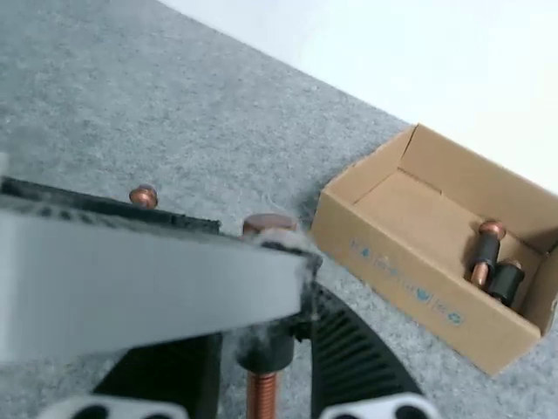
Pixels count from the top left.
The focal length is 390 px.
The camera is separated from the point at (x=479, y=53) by 40.6 centimetres.
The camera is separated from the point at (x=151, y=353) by 8.6 centimetres.
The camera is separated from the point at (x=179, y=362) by 8.5 centimetres.
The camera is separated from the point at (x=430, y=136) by 36.3 centimetres.
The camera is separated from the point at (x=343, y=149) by 41.3 centimetres.
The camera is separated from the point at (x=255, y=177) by 35.2 centimetres.
